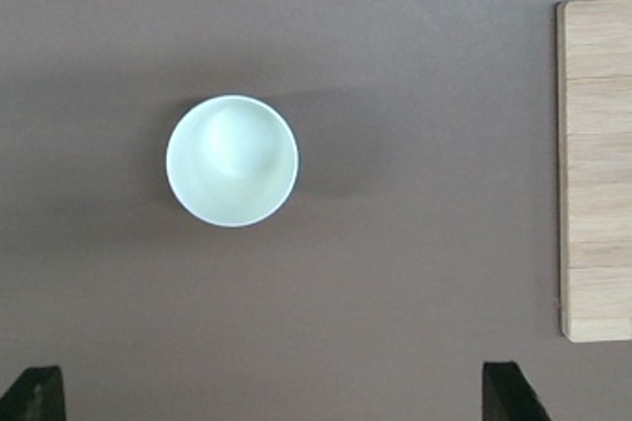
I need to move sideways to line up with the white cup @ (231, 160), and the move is 0.046 metres to the left.
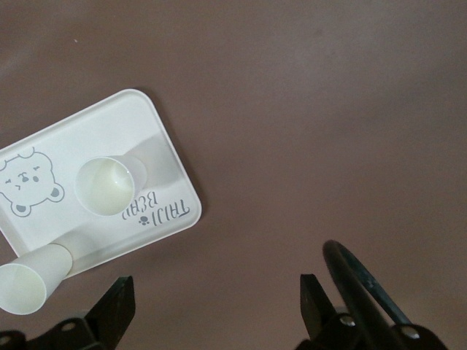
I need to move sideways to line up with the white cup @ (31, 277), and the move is 0.265 metres to the left.
